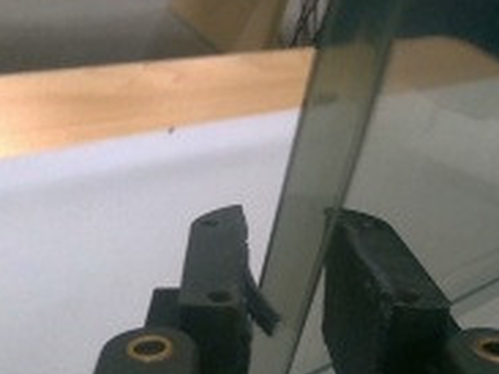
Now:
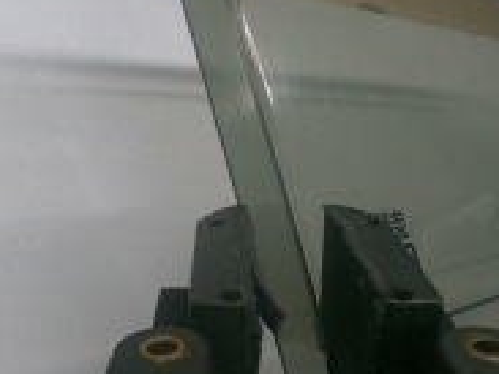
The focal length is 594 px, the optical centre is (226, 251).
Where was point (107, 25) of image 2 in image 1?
[71, 200]
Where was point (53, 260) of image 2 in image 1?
out of view
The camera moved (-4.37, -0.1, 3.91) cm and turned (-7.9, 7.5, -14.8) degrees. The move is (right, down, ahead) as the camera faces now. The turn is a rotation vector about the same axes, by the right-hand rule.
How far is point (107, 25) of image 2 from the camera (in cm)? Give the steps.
Same point in image 1: (71, 200)
Lens distortion: small
Corrected for the turn = (71, 200) rotated by (7.9, -7.5, 14.8) degrees = (11, 61)
Shift in x = 11 - 107 = -96 px
Pixels from centre = 11 - 226 = -215 px
Depth = (focal length * move right - pixels from centre * move ahead) / shift = (594 * (-4.37) - (-215) * 3.91) / (-96) = (-2595.78 - (-840.65)) / (-96) = -1755.13 / (-96) = 18.3 cm
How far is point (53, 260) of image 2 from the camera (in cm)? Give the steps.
Same point in image 1: out of view, so can't triangulate
Estimated depth: about 12.7 cm
